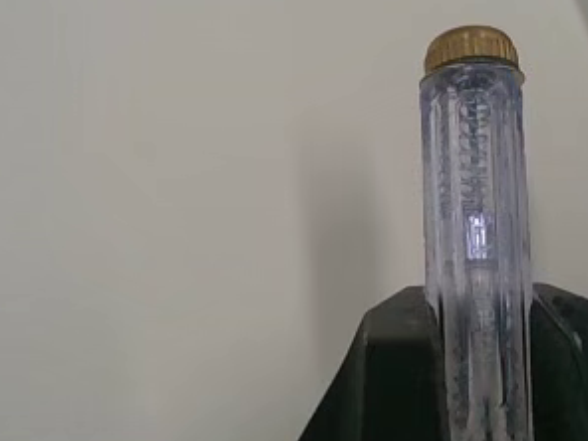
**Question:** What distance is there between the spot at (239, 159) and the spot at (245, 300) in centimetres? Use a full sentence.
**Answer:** A straight line from the spot at (239, 159) to the spot at (245, 300) would be 2.6cm long.

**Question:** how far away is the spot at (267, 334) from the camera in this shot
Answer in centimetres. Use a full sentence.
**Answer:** The spot at (267, 334) sits 13.5cm from the camera.

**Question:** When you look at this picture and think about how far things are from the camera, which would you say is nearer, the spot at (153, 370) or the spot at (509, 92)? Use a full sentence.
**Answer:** Between the spot at (153, 370) and the spot at (509, 92), the one more in the foreground is the spot at (509, 92).

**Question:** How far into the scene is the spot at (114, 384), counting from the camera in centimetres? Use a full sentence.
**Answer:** The distance between the lens and the spot at (114, 384) is 13.4cm.

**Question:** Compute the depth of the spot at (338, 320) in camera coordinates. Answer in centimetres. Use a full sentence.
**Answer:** In this image, the depth of the spot at (338, 320) is roughly 13.5cm.

